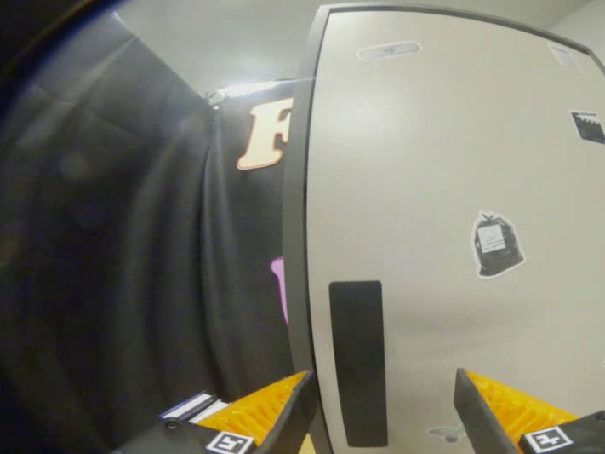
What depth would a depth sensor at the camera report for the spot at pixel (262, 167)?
860 mm
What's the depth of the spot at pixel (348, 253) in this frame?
192 mm
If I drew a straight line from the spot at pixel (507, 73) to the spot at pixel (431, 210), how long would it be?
191 mm
